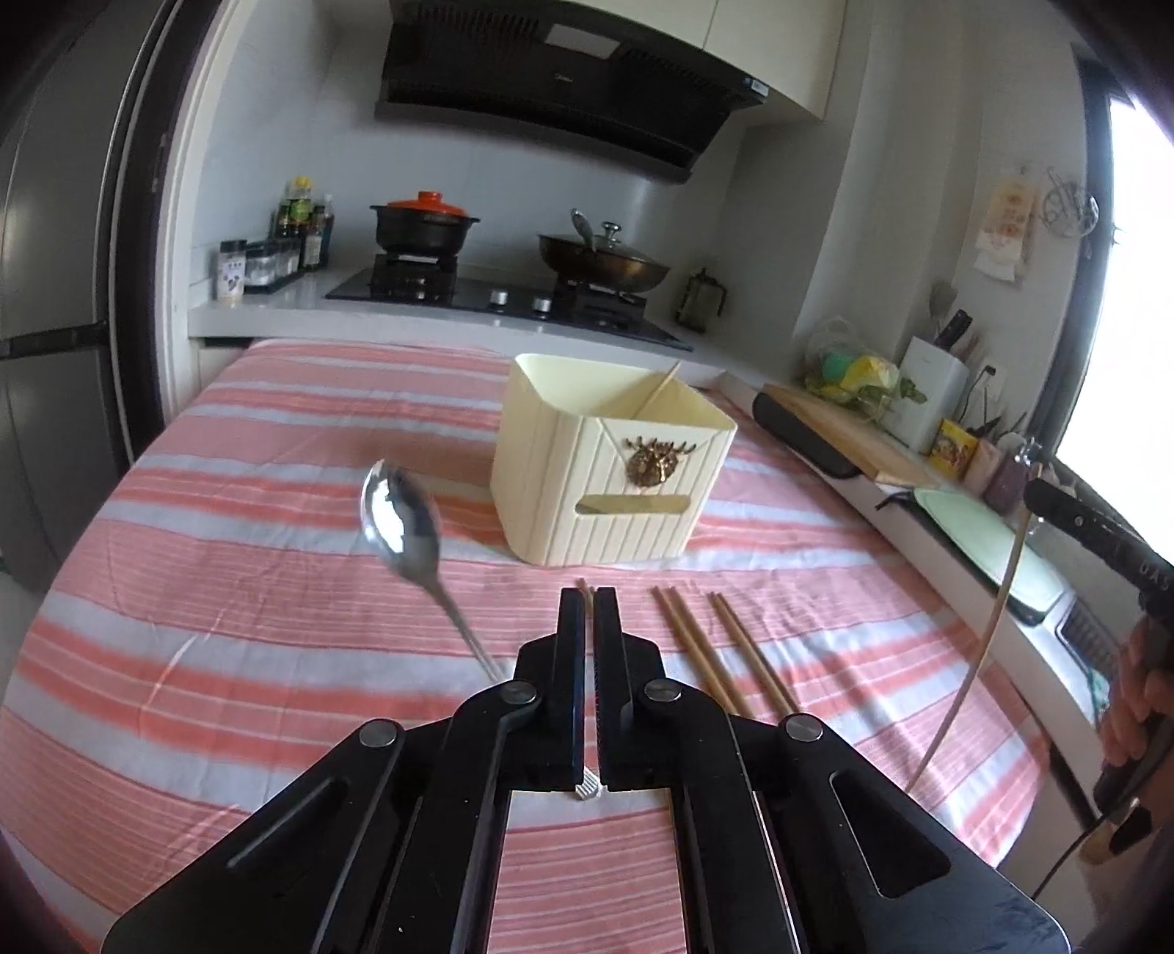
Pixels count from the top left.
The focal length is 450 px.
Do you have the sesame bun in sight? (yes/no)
No
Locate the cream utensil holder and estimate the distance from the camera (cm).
(x=588, y=478), 30 cm
